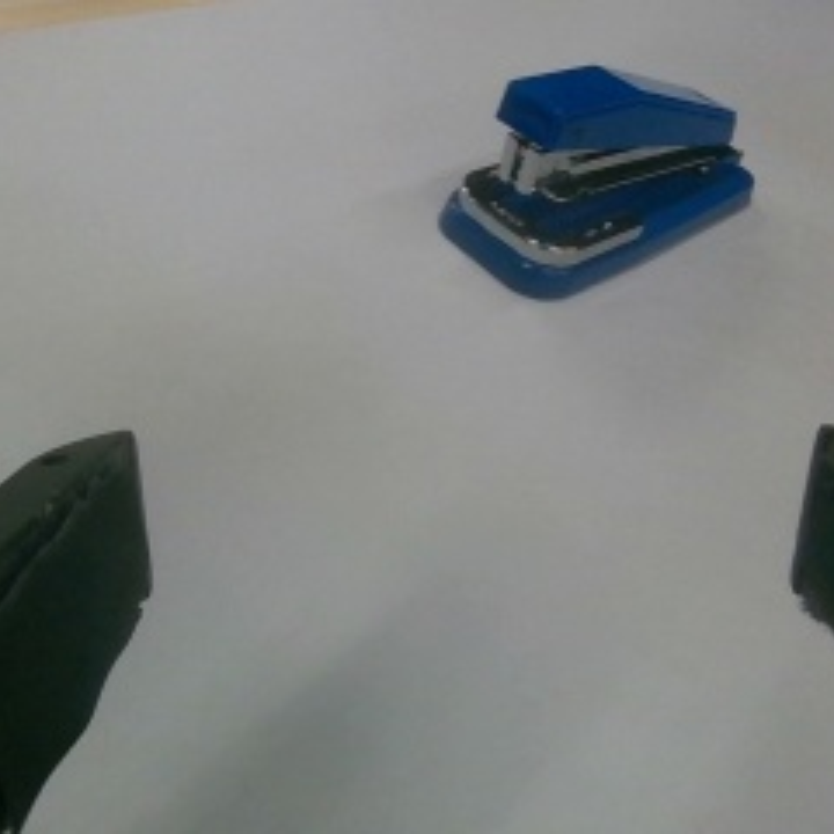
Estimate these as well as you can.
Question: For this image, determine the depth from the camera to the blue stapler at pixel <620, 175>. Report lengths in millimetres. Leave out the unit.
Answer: 256

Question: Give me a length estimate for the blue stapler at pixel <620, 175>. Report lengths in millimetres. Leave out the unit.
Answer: 106

